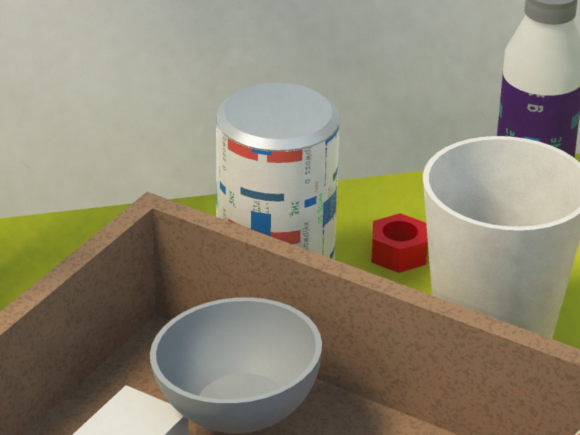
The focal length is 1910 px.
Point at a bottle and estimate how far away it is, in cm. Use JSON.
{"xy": [543, 77], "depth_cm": 111.0}
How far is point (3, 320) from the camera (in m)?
0.942
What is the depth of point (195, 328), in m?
0.978
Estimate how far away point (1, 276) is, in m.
1.097
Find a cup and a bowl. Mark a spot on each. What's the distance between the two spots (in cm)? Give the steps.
Cup: pixel (499, 255), depth: about 96.7 cm
Bowl: pixel (237, 362), depth: about 98.5 cm
Offset across the image: about 14.4 cm
Depth offset = 98.5 - 96.7 = 1.8 cm
Distance = sqrt(offset across the image^2 + depth offset^2) = sqrt(14.4^2 + 1.8^2) = 14.5 cm
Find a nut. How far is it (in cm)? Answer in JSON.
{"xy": [399, 243], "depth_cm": 110.2}
